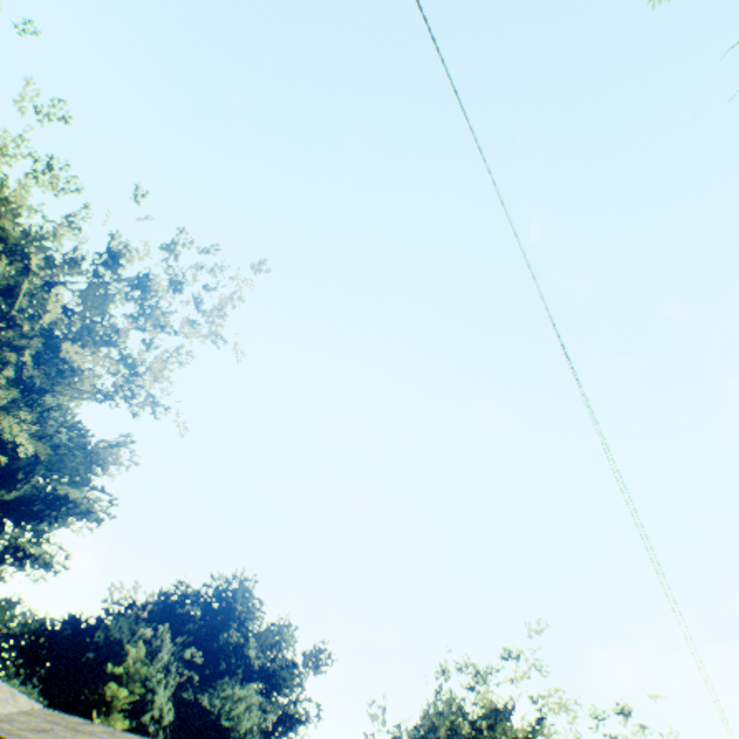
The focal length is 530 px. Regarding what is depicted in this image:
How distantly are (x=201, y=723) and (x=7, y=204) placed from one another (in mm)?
50198

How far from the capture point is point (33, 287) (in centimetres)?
1664

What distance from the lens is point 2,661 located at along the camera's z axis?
7027 centimetres

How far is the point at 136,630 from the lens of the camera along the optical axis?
5274 centimetres

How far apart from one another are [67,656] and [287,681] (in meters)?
23.3

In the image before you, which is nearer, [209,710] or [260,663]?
[209,710]

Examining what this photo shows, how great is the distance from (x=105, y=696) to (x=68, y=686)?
54.0 ft

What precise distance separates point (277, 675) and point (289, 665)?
8.30ft

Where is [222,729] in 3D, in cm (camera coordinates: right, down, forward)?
(-1389, 3406, 4641)

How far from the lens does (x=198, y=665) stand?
52.8 m

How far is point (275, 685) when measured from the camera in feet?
186

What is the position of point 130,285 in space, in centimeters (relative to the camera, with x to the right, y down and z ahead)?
(-885, -296, 1946)

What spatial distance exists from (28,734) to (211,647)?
4008 cm

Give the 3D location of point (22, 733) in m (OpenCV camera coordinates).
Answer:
(-13.31, 13.96, 18.52)

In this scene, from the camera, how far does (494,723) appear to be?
33.5m

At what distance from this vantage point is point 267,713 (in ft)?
170

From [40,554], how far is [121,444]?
13.1m

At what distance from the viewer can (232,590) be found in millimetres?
61330

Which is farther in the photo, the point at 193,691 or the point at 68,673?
the point at 193,691

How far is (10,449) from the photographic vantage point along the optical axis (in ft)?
143
